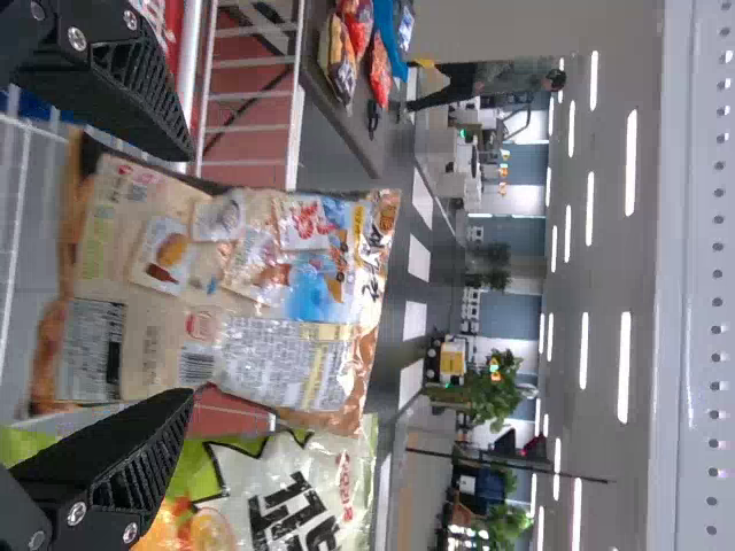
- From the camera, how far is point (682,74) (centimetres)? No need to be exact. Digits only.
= 27
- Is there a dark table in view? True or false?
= true
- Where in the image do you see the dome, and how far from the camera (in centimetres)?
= no dome visible
